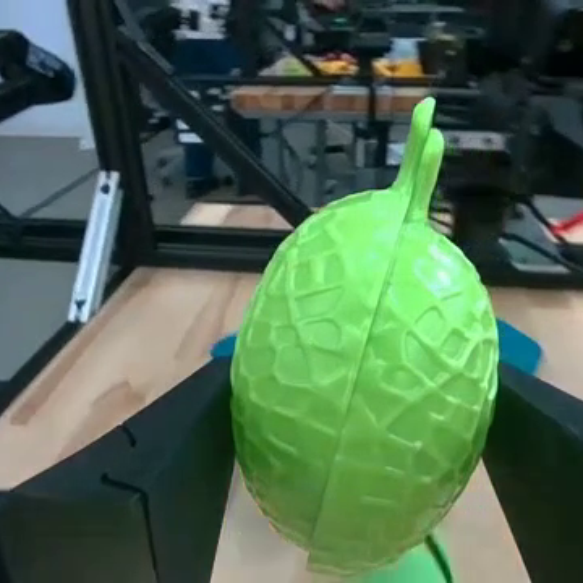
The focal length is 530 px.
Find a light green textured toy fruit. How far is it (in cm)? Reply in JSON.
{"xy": [365, 365], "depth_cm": 7.8}
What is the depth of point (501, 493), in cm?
9.3
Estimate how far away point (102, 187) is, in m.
0.519
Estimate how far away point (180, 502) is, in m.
0.068
